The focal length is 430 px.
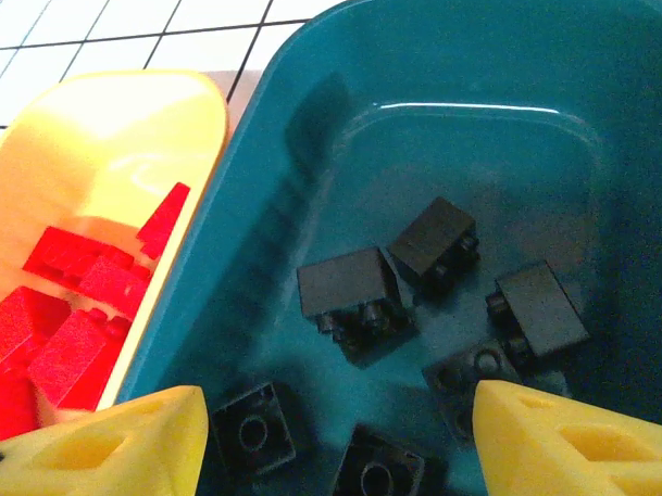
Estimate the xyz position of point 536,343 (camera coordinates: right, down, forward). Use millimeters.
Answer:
(70, 33, 146)

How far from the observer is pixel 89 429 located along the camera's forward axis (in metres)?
0.070

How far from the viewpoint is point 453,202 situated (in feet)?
0.689

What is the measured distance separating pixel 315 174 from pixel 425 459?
148mm

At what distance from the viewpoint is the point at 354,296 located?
148 mm

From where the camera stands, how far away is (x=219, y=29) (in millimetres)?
337

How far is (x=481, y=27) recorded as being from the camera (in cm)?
18.8

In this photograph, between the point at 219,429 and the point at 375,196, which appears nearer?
the point at 219,429

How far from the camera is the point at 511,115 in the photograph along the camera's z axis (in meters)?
0.215

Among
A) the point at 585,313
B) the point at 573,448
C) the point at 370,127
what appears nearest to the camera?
the point at 573,448

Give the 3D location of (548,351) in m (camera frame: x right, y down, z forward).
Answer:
(0.073, 0.035, 0.144)

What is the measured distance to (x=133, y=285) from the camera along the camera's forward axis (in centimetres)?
21.3

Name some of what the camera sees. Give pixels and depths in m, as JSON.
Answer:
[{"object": "dark teal container", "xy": [307, 104], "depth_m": 0.215}, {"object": "orange container", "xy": [122, 145], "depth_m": 0.286}]

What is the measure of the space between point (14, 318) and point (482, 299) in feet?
0.795

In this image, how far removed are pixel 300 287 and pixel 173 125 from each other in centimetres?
16.1

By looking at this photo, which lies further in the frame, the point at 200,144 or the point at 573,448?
the point at 200,144

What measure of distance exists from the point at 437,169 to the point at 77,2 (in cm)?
44.1

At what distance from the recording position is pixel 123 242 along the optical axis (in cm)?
26.9
